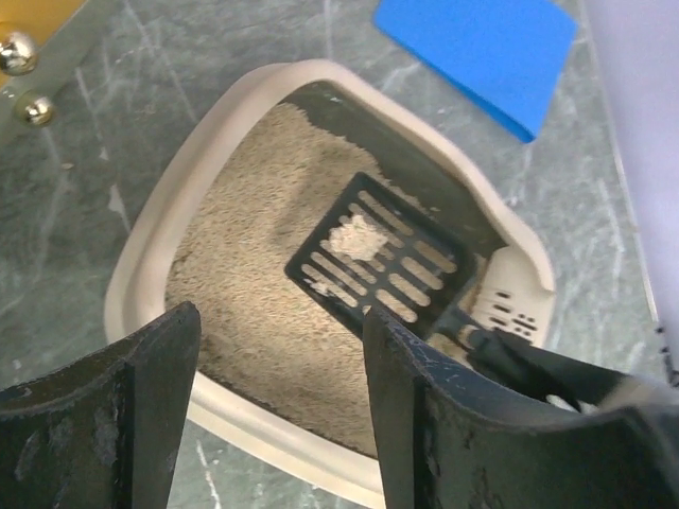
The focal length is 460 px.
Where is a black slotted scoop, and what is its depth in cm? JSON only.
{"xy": [414, 278], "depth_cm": 34.3}
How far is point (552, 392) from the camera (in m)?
0.295
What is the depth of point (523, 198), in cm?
52.2
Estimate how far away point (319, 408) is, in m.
0.396
